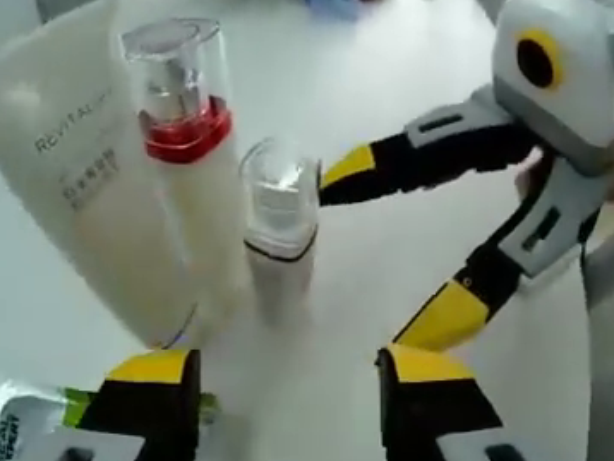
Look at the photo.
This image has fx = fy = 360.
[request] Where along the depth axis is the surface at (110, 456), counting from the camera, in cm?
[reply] Maybe 5.5cm.
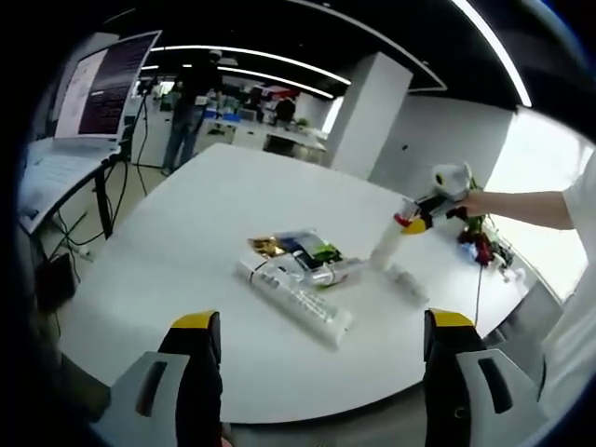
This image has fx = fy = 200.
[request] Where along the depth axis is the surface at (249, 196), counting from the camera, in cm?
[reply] Maybe 51.1cm.
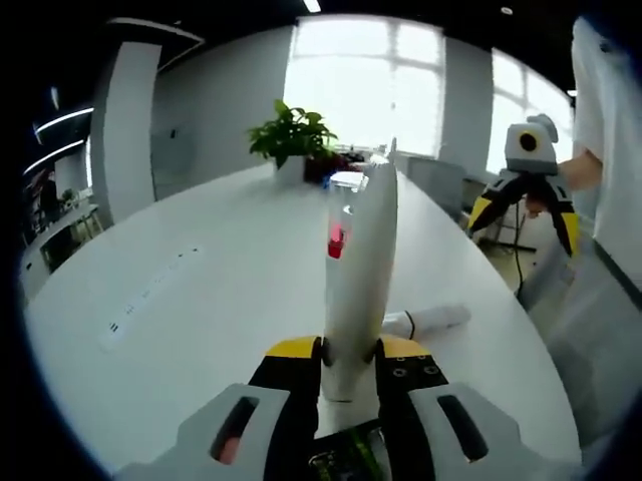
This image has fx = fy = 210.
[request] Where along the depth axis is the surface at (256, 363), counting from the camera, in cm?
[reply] Maybe 17.2cm.
